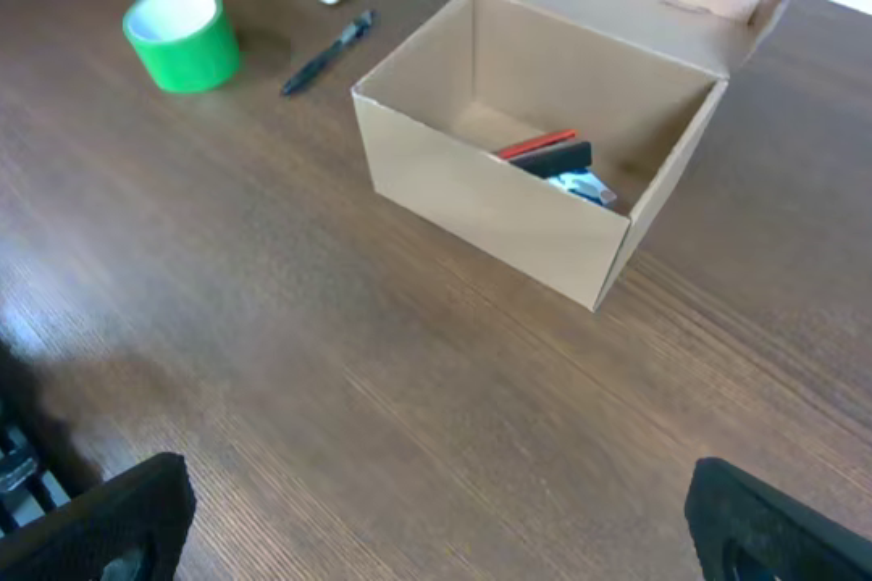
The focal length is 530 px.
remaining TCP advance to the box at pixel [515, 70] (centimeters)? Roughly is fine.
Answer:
Roughly 37 centimeters.
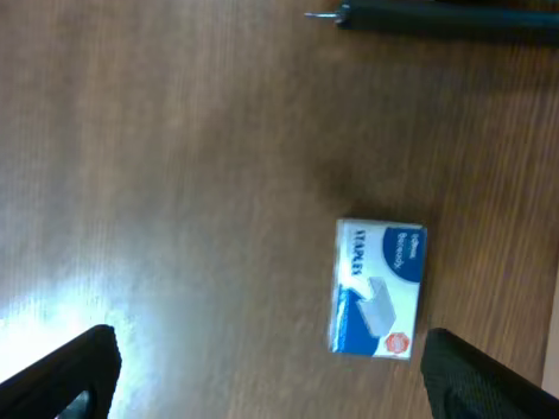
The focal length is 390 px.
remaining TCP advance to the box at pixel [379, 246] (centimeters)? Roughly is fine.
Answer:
Roughly 5 centimeters.
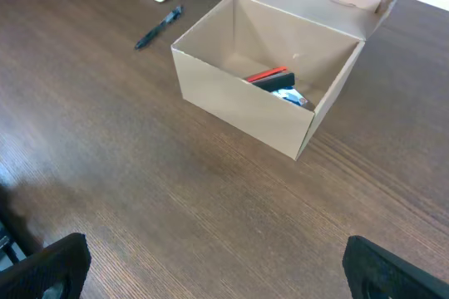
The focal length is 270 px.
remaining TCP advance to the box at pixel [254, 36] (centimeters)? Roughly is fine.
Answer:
Roughly 37 centimeters.
